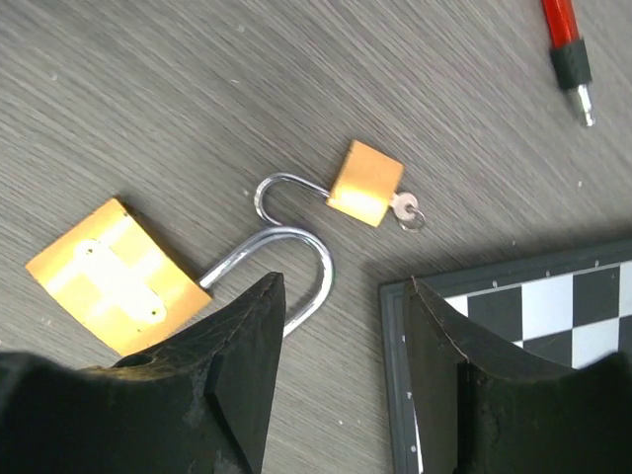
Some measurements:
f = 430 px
Prompt: Pixel (74, 238) or pixel (218, 371): which one is nearer the camera?
(A) pixel (218, 371)
(B) pixel (74, 238)
Response: A

Prompt: Estimate the camera's range to pixel (90, 237).
(A) 19.9cm
(B) 4.2cm
(C) 9.1cm
Response: A

Prompt: From where the camera is, is pixel (101, 260) the more distant one compared to pixel (620, 433)?
(A) No
(B) Yes
Response: B

Prompt: Pick the farther one: pixel (3, 136) or pixel (251, 417).
(A) pixel (251, 417)
(B) pixel (3, 136)
Response: B

Prompt: Give me the direct distance from pixel (218, 371) to pixel (74, 238).
(A) 15.5cm
(B) 8.0cm
(C) 57.8cm
(D) 29.9cm
Response: A

Prompt: Please compute the straight-line distance between pixel (90, 237) and pixel (101, 260). Use centimetres.
Response: 1.1cm

